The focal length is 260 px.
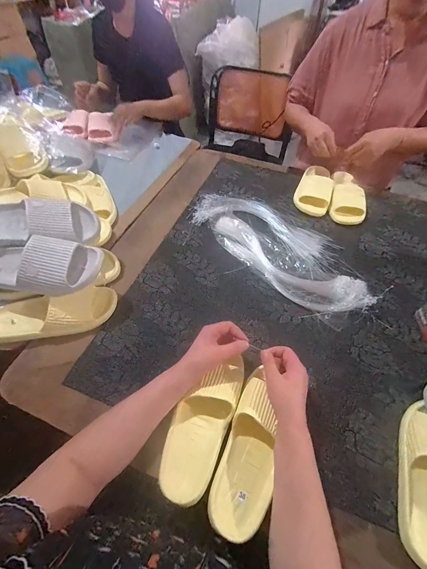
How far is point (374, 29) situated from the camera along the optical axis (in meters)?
0.716

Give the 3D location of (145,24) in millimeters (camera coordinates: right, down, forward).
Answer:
(-269, -1033, 1033)

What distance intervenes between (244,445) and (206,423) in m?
0.068

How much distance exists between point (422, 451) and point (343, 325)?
0.242m

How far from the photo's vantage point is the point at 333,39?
769 mm

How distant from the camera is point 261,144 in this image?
1369 millimetres

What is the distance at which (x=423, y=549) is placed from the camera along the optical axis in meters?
0.358

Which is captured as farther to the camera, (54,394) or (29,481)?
(54,394)

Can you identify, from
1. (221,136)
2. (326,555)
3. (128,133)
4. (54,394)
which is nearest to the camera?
(326,555)

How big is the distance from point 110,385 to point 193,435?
183mm

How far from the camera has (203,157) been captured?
95.5cm

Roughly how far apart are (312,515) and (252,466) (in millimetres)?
100

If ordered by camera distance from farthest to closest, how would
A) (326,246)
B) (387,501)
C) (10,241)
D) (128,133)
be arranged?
(128,133)
(326,246)
(10,241)
(387,501)

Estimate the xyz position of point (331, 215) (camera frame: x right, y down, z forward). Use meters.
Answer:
(0.356, -0.208, 0.789)

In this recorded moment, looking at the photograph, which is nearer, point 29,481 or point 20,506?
point 20,506

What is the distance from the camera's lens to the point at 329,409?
1.563 feet

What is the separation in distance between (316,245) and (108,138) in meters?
0.904

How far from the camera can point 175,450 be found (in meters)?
0.410

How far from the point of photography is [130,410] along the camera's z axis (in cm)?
40.9

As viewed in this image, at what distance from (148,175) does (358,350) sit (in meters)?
0.952

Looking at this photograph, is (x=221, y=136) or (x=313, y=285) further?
(x=221, y=136)

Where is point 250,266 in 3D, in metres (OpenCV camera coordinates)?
(0.094, -0.046, 0.655)

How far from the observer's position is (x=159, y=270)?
64.6 centimetres
